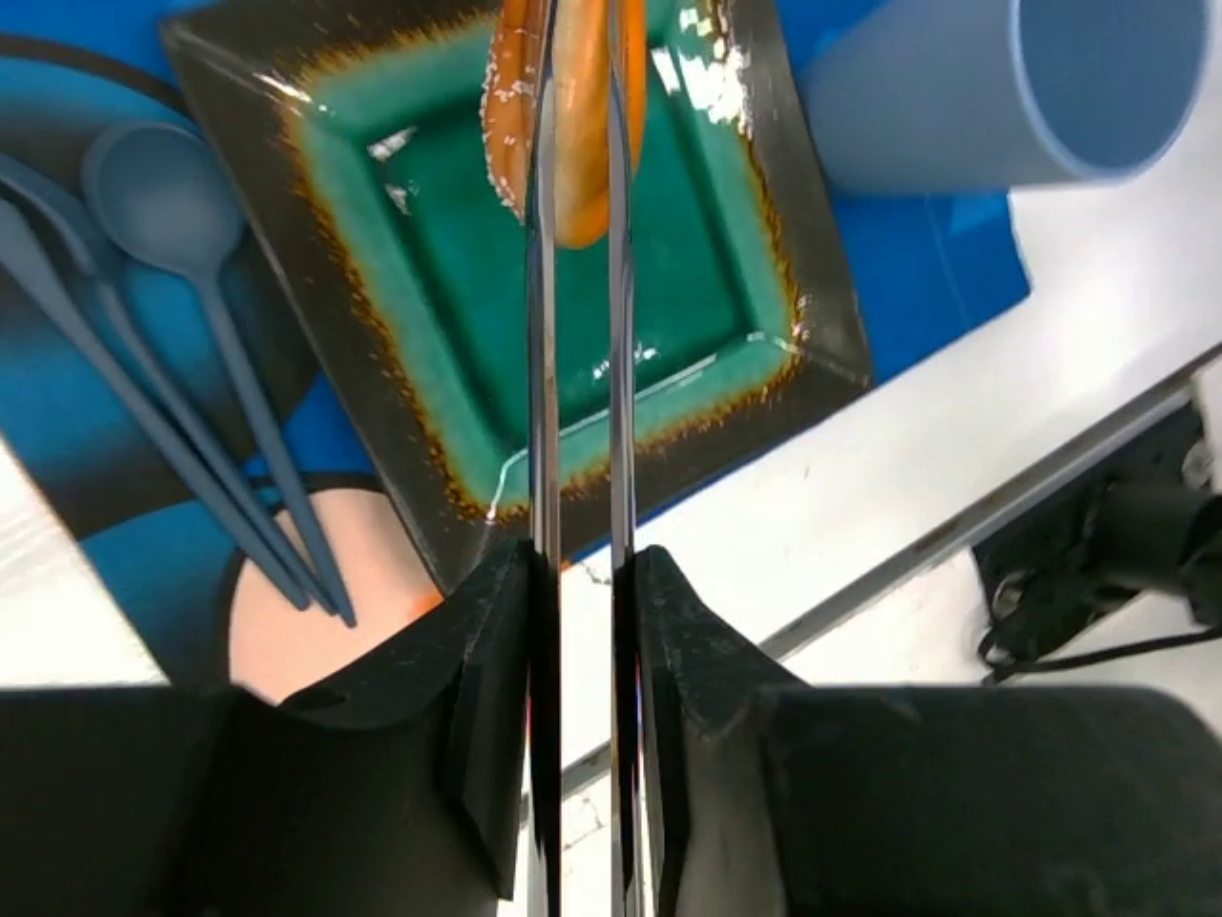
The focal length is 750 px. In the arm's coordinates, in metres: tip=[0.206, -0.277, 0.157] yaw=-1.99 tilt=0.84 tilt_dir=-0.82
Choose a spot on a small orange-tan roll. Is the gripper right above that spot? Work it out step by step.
Small orange-tan roll: pixel (579, 39)
Spot straight below the gripper: (456, 470)
Offset right in the picture ≈ 0.003 m
Offset up in the picture ≈ 0.101 m
Picture right, in the arm's axes = (cos(yaw), sin(yaw)) = (cos(-1.99), sin(-1.99)) = (-0.407, -0.913)
Picture up, in the arm's axes = (-sin(yaw), cos(yaw)) = (0.913, -0.407)
Move = offset right × picture right + offset up × picture up = 0.003 × (-0.407, -0.913) + 0.101 × (0.913, -0.407) = (0.091, -0.044) m
Goal = tip + move = (0.206, -0.277) + (0.091, -0.044) = (0.297, -0.321) m
Length of the move = √(0.091² + (-0.044)²) = 0.101 m
Lined up (within 0.02 m)? 0.101 ≥ 0.02, so no
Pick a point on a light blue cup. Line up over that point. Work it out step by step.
Light blue cup: pixel (944, 96)
Spot straight below the gripper: (456, 470)
Offset right in the picture ≈ 0.136 m
Offset up in the picture ≈ 0.118 m
Picture right, in the arm's axes = (cos(yaw), sin(yaw)) = (cos(-1.99), sin(-1.99)) = (-0.407, -0.913)
Picture up, in the arm's axes = (-sin(yaw), cos(yaw)) = (0.913, -0.407)
Move = offset right × picture right + offset up × picture up = 0.136 × (-0.407, -0.913) + 0.118 × (0.913, -0.407) = (0.052, -0.172) m
Goal = tip + move = (0.206, -0.277) + (0.052, -0.172) = (0.258, -0.449) m
Length of the move = √(0.052² + (-0.172)²) = 0.180 m
Already lined up (within 0.02 m)? 0.180 ≥ 0.02, so no
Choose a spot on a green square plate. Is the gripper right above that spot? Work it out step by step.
Green square plate: pixel (337, 106)
Spot straight below the gripper: (456, 470)
Offset right in the picture ≈ -0.035 m
Offset up in the picture ≈ 0.119 m
Picture right, in the arm's axes = (cos(yaw), sin(yaw)) = (cos(-1.99), sin(-1.99)) = (-0.407, -0.913)
Picture up, in the arm's axes = (-sin(yaw), cos(yaw)) = (0.913, -0.407)
Move = offset right × picture right + offset up × picture up = -0.035 × (-0.407, -0.913) + 0.119 × (0.913, -0.407) = (0.123, -0.016) m
Goal = tip + move = (0.206, -0.277) + (0.123, -0.016) = (0.329, -0.293) m
Length of the move = √(0.123² + (-0.016)²) = 0.124 m
Lined up (within 0.02 m)? 0.124 ≥ 0.02, so no
